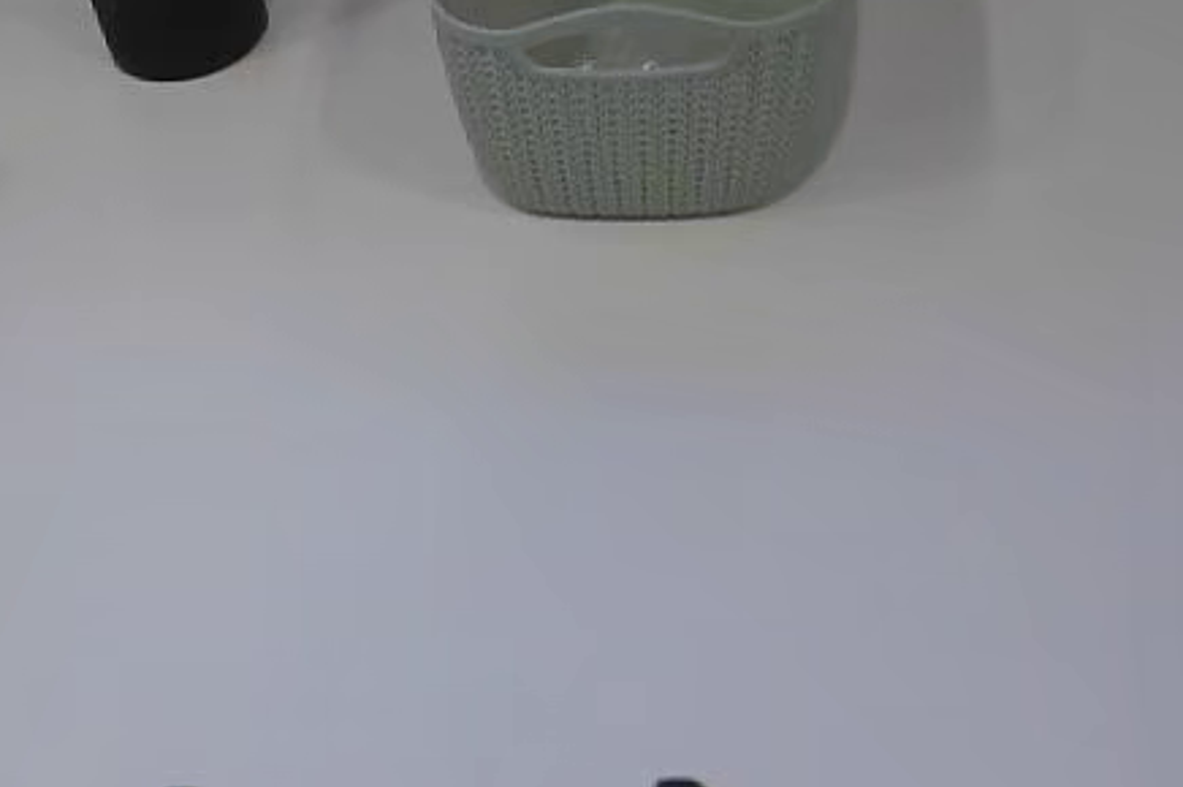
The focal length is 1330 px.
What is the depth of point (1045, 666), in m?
0.384
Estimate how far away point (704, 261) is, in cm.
50.4
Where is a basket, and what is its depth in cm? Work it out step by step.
Position in the image: (655, 66)
Opposite edges: (449, 81), (850, 81)
Size in the image = 850 − 449 = 401 px
True size ≈ 14.9 cm
Depth = focal length × true size ÷ size in the image = 1330 × 14.9 ÷ 401 = 49.4 cm
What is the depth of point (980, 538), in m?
0.413
